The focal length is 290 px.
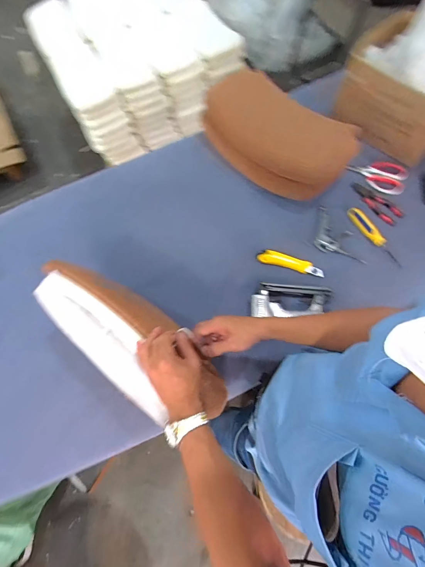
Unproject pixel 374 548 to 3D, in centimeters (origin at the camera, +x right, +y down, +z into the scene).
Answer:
(10.4, 17.0, 18.4)

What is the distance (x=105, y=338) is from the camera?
0.525 metres

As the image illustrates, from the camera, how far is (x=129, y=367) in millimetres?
513

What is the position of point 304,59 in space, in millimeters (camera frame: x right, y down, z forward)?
(580, -1414, 1815)

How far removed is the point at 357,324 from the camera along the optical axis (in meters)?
0.460

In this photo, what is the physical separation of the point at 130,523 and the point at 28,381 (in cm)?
94.3

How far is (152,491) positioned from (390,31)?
179.0cm

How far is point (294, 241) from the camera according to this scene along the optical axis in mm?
768

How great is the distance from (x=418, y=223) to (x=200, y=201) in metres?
0.582

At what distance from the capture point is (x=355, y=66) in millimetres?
707

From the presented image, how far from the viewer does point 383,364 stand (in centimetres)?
26.3

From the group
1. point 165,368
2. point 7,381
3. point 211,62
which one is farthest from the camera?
point 211,62

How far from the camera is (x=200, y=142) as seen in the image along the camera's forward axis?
87.6cm

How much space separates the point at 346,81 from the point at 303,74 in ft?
4.506

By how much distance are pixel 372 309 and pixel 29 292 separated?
0.771 m

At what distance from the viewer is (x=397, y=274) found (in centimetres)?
69.7

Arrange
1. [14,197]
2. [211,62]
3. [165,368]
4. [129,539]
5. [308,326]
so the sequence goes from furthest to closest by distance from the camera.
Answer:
[14,197] → [211,62] → [129,539] → [308,326] → [165,368]

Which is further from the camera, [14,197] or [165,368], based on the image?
[14,197]

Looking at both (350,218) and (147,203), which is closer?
(350,218)

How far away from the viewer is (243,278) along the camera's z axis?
75.1cm

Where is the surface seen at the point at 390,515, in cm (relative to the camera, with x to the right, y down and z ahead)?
(11.4, 14.9, 18.4)

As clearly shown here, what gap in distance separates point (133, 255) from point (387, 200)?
2.331 feet
